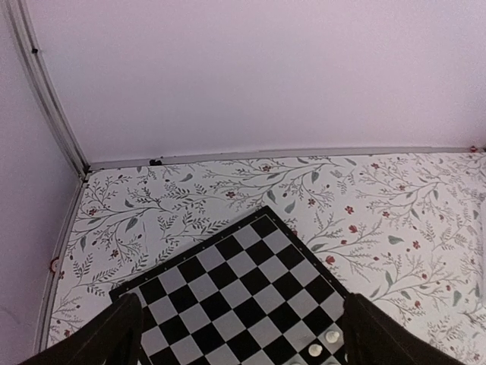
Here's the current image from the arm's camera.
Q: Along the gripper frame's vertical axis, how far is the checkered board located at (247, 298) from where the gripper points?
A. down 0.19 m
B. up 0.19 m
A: A.
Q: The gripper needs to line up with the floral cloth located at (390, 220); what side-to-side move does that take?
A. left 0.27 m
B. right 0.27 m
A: B.
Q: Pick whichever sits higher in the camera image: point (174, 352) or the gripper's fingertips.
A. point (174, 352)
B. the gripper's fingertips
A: B.
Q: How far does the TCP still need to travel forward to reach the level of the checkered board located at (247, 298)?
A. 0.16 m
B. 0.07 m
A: A.
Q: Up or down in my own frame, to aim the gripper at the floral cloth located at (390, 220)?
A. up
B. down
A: B.
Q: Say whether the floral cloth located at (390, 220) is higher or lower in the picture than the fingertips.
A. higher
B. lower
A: A.
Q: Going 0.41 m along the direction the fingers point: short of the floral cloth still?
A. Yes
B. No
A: B.
